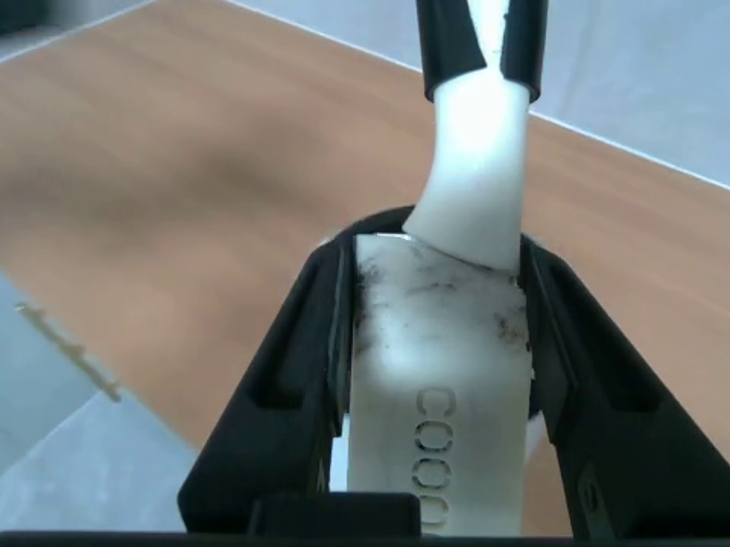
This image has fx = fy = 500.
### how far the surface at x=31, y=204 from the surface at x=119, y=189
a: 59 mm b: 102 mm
b: 102 mm

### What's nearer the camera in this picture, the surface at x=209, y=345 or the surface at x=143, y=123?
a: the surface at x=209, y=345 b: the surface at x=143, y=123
a: the surface at x=209, y=345

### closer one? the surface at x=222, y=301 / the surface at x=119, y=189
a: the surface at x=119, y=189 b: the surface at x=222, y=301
b: the surface at x=222, y=301

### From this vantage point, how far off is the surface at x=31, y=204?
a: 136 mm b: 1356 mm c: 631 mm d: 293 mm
c: 631 mm

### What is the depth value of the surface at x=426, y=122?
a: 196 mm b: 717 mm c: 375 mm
b: 717 mm

